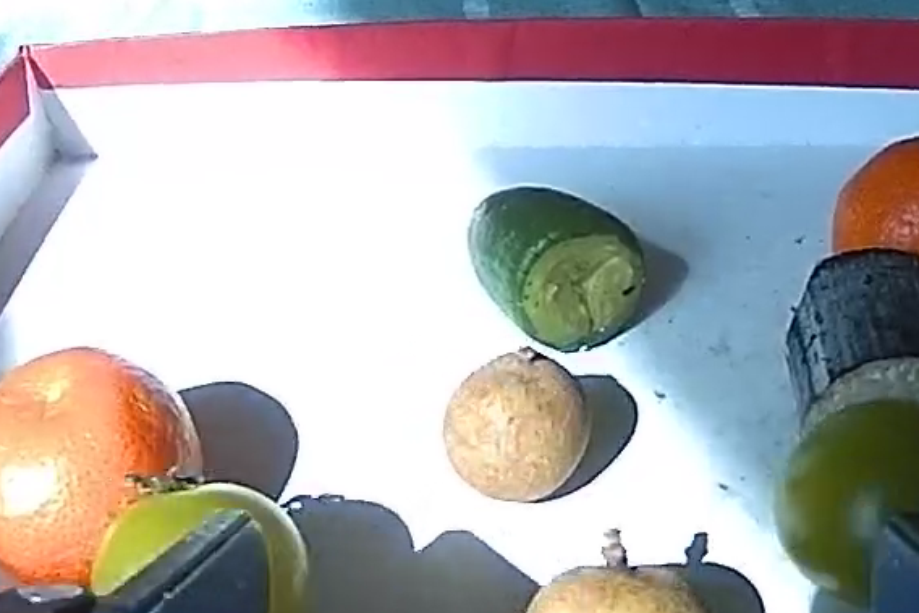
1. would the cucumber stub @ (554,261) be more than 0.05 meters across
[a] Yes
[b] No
b
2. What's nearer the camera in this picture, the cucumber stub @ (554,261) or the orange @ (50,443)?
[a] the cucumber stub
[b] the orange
b
